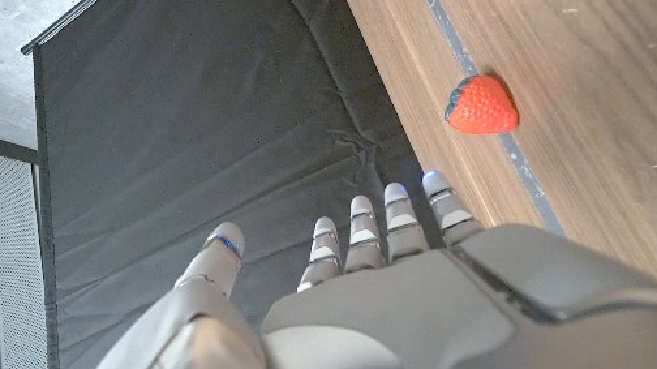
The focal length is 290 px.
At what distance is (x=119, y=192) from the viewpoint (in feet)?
1.94

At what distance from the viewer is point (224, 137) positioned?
569 mm

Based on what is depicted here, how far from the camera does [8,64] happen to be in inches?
33.74

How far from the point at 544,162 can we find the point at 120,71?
2.781 ft

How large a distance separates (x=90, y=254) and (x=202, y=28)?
1.730 feet

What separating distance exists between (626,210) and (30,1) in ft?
4.09

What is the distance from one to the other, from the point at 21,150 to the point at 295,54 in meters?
1.37

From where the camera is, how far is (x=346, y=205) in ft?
1.59

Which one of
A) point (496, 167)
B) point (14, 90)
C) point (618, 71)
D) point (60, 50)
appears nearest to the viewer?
point (618, 71)

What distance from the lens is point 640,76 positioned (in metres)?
0.15

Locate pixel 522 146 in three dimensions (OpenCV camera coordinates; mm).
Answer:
(150, -26, 248)

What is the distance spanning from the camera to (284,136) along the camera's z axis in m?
0.54

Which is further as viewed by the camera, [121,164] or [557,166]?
[121,164]

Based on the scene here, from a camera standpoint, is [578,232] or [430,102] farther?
[430,102]

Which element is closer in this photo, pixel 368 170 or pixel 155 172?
pixel 368 170

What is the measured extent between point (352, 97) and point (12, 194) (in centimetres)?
143.2

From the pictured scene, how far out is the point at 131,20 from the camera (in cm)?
72.1

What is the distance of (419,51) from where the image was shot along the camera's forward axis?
36.2 cm

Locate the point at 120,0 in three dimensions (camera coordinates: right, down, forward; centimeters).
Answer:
(-55.9, -45.1, 74.9)

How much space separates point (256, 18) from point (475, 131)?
0.55 m

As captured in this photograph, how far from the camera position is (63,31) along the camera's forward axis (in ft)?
2.55

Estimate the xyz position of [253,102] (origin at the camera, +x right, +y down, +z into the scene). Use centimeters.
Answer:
(-15.2, -15.0, 57.5)

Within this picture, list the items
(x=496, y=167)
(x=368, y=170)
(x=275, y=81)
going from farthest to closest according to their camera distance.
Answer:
(x=275, y=81) > (x=368, y=170) > (x=496, y=167)
